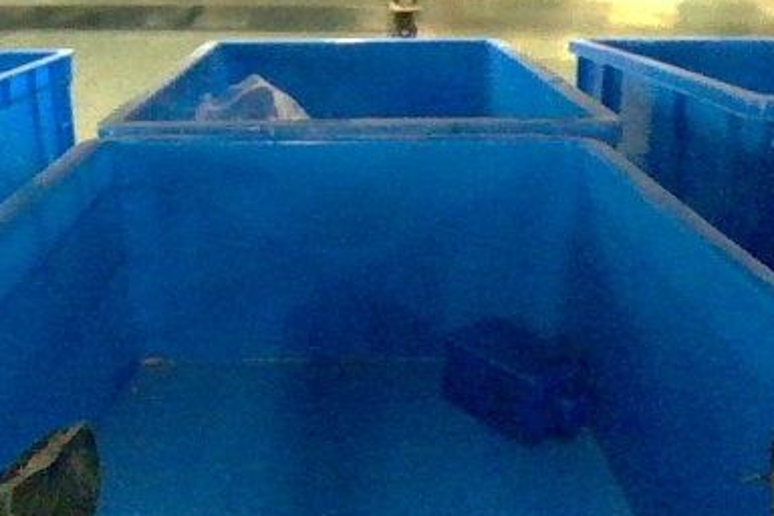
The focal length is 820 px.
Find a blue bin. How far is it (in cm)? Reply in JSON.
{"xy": [510, 93], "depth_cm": 82.3}
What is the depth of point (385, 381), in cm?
53.1
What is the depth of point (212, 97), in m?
0.83
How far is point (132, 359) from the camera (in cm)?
53.4
